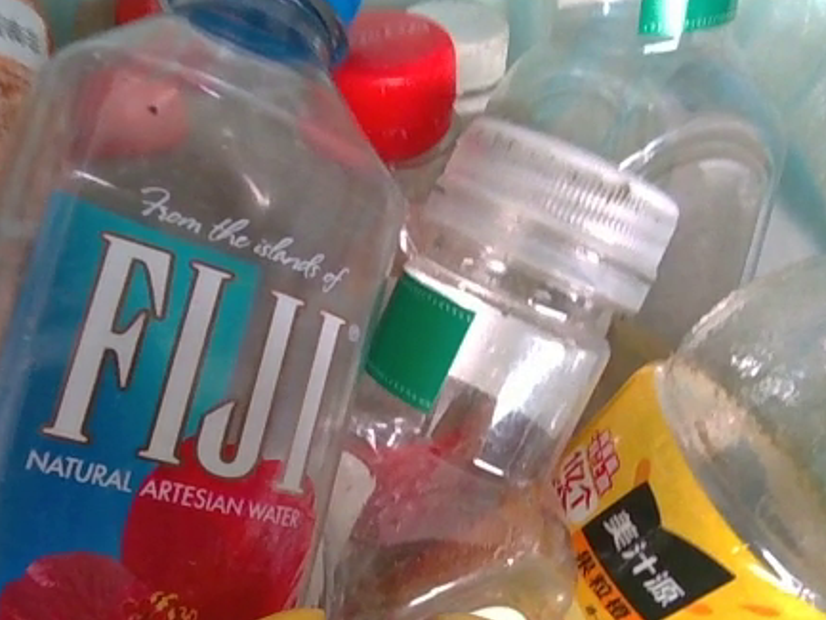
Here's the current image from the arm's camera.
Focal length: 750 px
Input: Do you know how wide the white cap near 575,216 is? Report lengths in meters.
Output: 0.020 m
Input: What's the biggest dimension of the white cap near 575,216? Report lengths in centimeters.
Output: 3.9 cm
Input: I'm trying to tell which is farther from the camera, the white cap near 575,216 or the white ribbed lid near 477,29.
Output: the white ribbed lid
